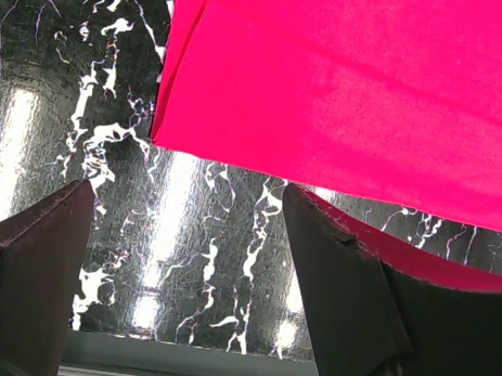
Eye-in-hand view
If the gripper moves 40 cm in the direction it points, is it still short of the red cloth at pixel (355, 53), or not?
nope
In which direction and by how much should the end effector translate sideways to align with the red cloth at pixel (355, 53)? Report lengths in cm. Number only. Count left as positive.
-13.2
